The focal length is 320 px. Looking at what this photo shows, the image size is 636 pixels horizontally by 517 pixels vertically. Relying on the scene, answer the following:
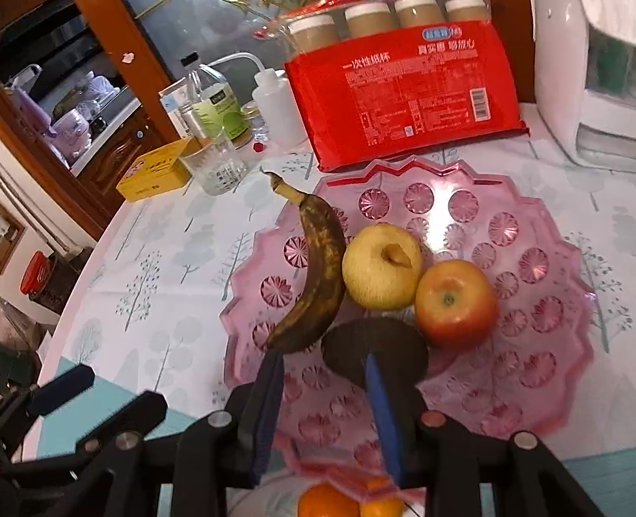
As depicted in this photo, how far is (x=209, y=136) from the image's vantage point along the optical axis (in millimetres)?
517

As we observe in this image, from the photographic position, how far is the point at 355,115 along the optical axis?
13.47 inches

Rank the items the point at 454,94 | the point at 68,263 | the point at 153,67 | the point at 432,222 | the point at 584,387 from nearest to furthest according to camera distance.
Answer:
the point at 584,387, the point at 432,222, the point at 454,94, the point at 153,67, the point at 68,263

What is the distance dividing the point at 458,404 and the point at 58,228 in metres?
1.699

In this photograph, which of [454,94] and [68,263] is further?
[68,263]

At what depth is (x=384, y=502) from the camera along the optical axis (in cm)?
16.1

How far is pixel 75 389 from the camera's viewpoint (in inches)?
6.07

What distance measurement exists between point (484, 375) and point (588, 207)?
0.246 m

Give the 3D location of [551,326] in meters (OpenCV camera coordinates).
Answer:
(0.165, 0.046, 0.175)

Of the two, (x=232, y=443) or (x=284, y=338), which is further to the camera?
(x=284, y=338)

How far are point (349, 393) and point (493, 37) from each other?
424mm

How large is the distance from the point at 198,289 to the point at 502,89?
457 millimetres

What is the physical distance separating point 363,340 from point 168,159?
1.637ft

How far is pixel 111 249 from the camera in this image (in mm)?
507

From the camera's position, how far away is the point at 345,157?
374 mm

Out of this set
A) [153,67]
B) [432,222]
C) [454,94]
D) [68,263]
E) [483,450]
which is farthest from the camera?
[68,263]

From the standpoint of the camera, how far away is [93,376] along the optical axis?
170mm

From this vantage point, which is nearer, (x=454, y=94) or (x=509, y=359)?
(x=509, y=359)

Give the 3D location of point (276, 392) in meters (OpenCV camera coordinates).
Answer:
(-0.014, 0.045, 0.099)

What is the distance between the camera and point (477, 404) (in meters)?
0.181

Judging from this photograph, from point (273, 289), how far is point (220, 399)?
0.122 metres

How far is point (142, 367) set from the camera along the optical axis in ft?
1.062

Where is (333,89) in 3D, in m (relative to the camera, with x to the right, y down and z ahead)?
(0.017, -0.196, 0.326)
